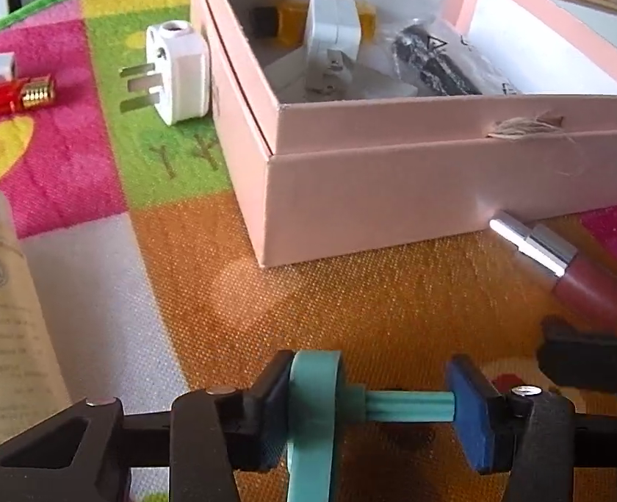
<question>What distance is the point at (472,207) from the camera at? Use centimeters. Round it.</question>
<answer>about 21 centimetres</answer>
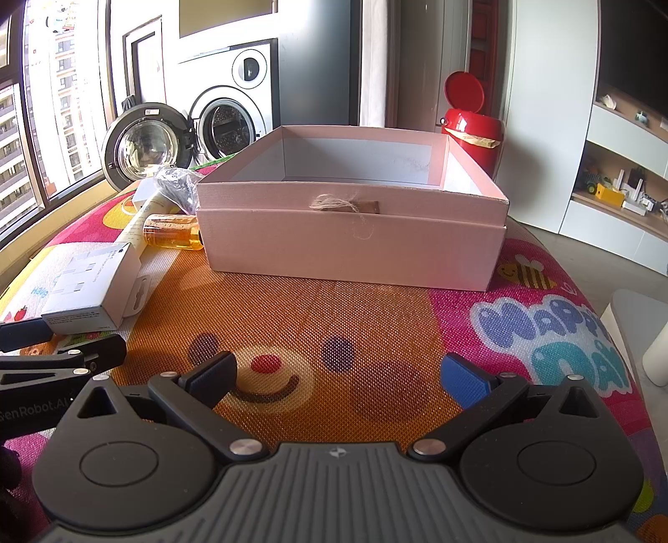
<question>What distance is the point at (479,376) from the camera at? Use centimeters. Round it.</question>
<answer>about 10 centimetres</answer>
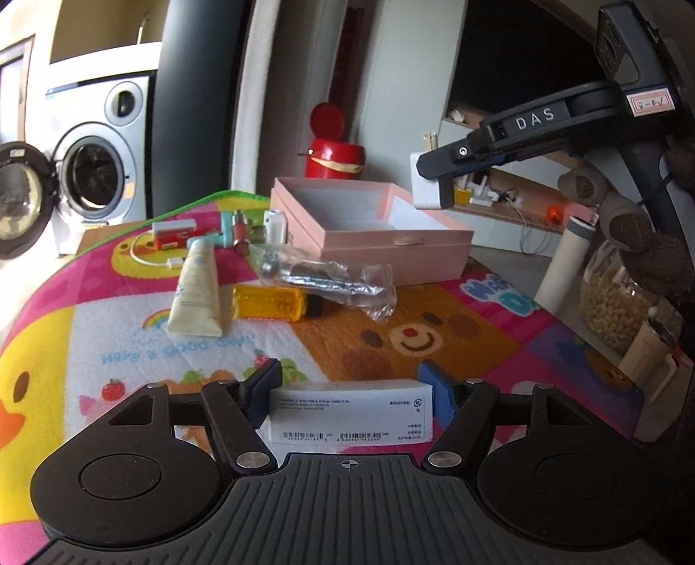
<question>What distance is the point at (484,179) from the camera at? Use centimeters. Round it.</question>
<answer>about 216 centimetres</answer>
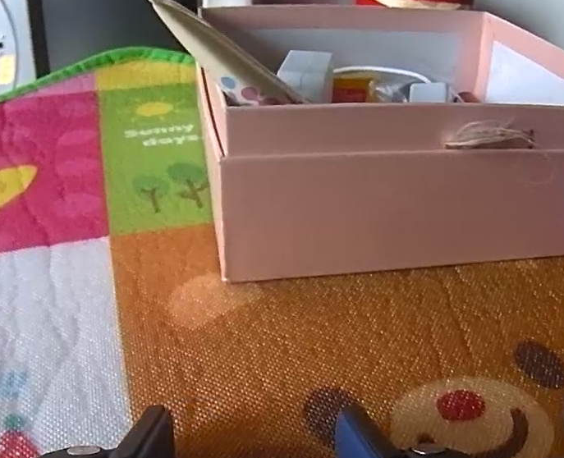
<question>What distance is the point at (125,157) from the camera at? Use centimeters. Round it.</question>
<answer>about 33 centimetres</answer>
